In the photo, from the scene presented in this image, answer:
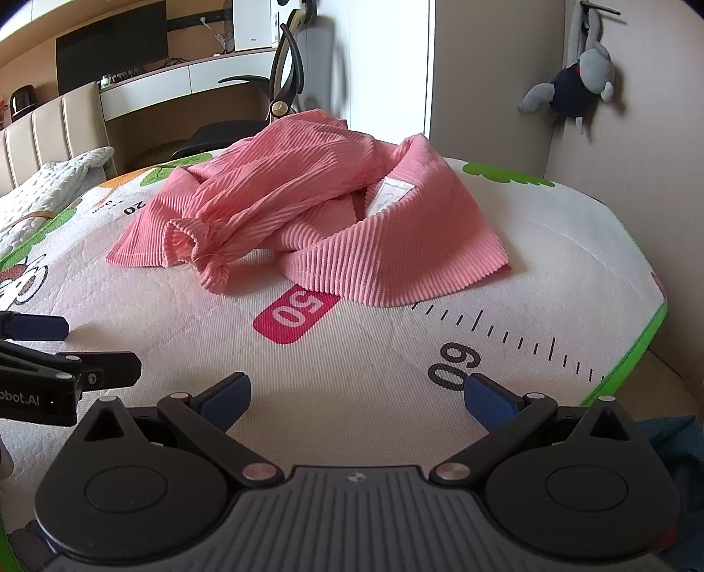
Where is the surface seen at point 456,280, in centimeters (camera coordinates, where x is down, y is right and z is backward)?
(-1.3, 6.7, -21.9)

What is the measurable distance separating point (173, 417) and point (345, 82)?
109.2 cm

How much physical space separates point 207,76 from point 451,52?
3.848 ft

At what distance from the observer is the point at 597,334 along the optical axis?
7.26 inches

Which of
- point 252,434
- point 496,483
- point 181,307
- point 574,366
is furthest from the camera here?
point 181,307

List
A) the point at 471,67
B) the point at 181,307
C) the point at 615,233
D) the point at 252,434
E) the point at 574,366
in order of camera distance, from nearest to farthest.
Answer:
the point at 252,434 < the point at 574,366 < the point at 181,307 < the point at 615,233 < the point at 471,67

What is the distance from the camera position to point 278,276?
9.11 inches

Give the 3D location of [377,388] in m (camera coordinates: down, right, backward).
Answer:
(0.045, 0.010, -0.163)

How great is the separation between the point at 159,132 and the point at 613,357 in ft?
6.843

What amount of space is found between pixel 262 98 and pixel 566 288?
6.339ft

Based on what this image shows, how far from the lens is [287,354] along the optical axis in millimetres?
179

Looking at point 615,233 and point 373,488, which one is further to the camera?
point 615,233

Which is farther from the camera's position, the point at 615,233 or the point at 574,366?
the point at 615,233

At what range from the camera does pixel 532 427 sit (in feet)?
0.228

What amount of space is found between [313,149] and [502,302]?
190 millimetres

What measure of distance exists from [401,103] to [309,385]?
2.573 feet

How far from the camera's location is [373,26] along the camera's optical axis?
66.5cm

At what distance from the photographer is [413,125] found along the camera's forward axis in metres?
0.720

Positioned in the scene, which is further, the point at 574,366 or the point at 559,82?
the point at 559,82

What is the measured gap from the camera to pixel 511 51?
61.8 centimetres

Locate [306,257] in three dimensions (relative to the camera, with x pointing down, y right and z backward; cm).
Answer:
(-2.7, -3.3, -20.8)

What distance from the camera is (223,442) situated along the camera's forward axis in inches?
2.57

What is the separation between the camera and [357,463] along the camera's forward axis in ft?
0.436
